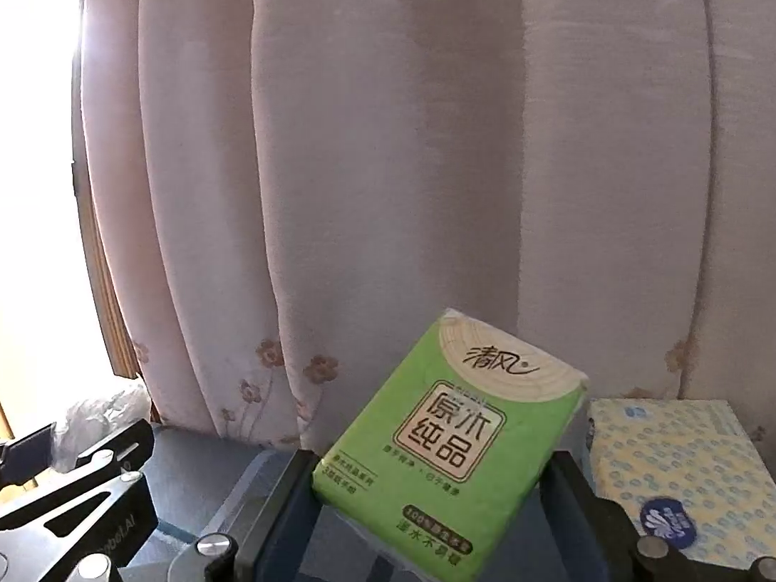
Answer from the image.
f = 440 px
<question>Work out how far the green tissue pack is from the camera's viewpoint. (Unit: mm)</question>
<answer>About 100 millimeters from the camera.</answer>
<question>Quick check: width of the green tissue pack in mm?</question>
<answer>Approximately 45 millimeters.</answer>
